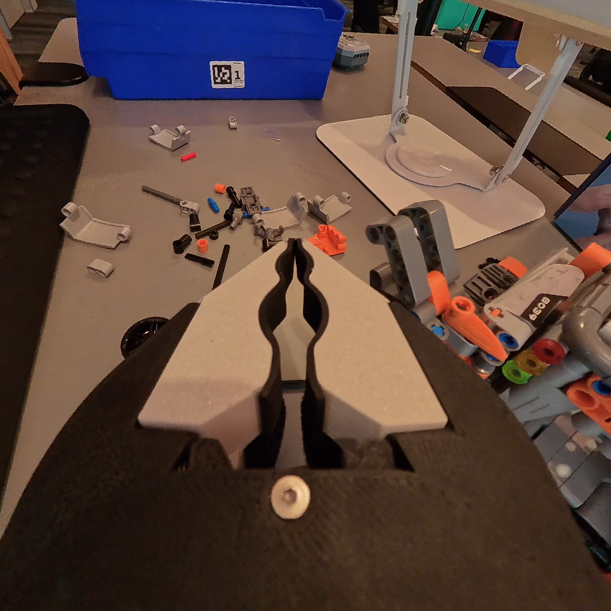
estimated depth of the point at 561,181 ... 15.1 inches
the point at 560,102 distance from the point at 522,339 ... 96.2 inches
estimated depth of the point at 105,270 ... 8.5 inches
lens-to-point at 224,28 distance ... 12.5 inches
camera proximity the point at 5,281 vs the point at 522,339 ... the point at 522,339
the point at 299,335 depth (from camera) ... 8.5 inches
spatial distance the point at 105,270 to the point at 5,281 ... 2.0 inches
the point at 560,102 range from camera ... 69.5 inches
